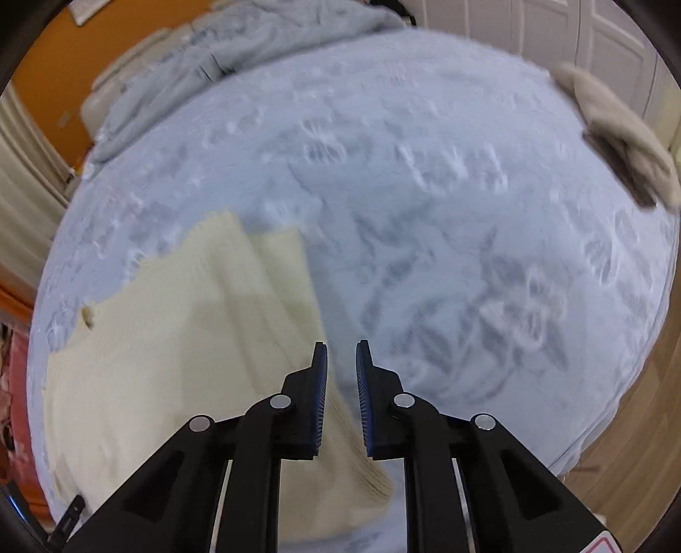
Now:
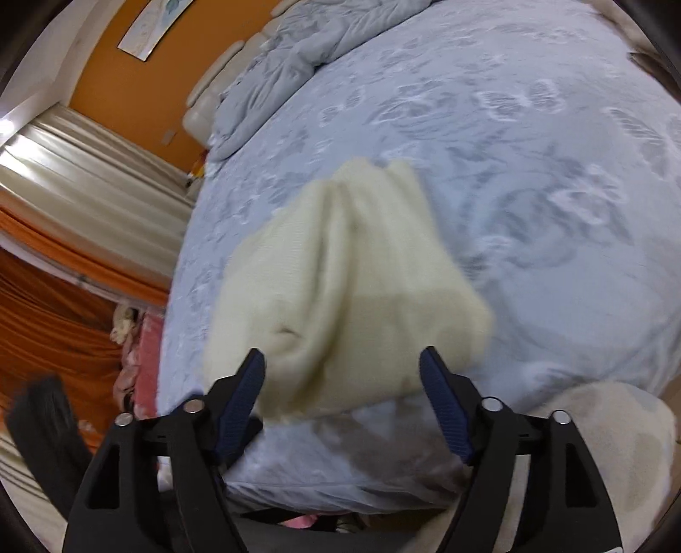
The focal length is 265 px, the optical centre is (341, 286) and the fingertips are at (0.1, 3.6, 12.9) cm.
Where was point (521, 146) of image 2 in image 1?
[450, 231]
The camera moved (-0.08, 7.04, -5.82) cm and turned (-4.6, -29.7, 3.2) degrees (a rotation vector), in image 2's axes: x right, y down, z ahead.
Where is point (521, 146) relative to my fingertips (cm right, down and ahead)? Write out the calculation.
Same point in image 1: (450, 231)
Lens distortion: too large to triangulate
Depth ≈ 18.3 cm
Right of the camera ≈ 17.2 cm
Down from the camera ≈ -13.4 cm
From the fingertips = (right, down, depth) - fingertips = (17.2, -13.4, 18.3) - (0.1, 3.6, 12.9) = (17.1, -17.0, 5.4) cm
Between the fingers? no
